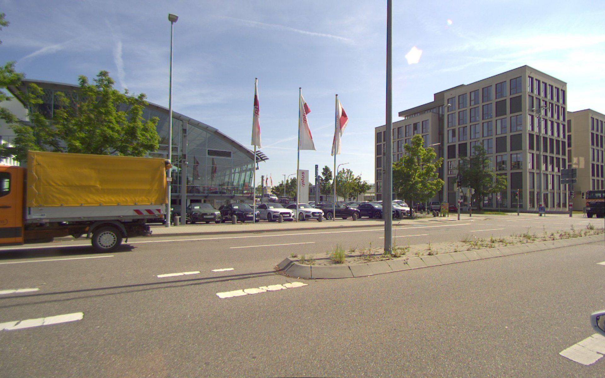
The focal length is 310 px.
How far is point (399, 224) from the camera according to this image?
60.5 ft

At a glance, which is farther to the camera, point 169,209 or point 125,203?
point 169,209

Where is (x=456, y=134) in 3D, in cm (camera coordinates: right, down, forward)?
(3415, -1226, 6990)

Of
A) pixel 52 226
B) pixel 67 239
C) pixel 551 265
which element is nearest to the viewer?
pixel 551 265

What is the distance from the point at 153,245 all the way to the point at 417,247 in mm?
7343

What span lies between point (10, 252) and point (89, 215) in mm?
2171

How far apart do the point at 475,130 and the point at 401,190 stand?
50.0 m

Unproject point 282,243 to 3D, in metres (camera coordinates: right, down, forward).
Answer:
(-0.68, 1.57, 9.61)

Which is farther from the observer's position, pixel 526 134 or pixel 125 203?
pixel 526 134

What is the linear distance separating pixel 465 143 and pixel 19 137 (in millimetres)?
72923

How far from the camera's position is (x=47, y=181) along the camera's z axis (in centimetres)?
775

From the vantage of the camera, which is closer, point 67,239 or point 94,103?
point 67,239

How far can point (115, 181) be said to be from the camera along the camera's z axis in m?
8.38

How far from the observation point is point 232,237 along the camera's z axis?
11.7 meters

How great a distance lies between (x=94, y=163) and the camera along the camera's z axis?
812 cm

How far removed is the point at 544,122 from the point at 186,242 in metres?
75.2

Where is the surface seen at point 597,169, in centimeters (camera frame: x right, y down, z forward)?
(7265, -525, 7687)

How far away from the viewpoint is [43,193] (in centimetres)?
770

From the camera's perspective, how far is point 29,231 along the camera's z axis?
7.53 meters

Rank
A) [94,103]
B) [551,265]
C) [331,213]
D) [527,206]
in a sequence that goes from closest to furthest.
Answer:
[551,265], [94,103], [331,213], [527,206]

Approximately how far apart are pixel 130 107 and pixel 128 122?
4.16 ft

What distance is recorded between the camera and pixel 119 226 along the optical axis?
29.1ft

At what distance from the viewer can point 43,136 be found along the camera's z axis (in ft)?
45.0
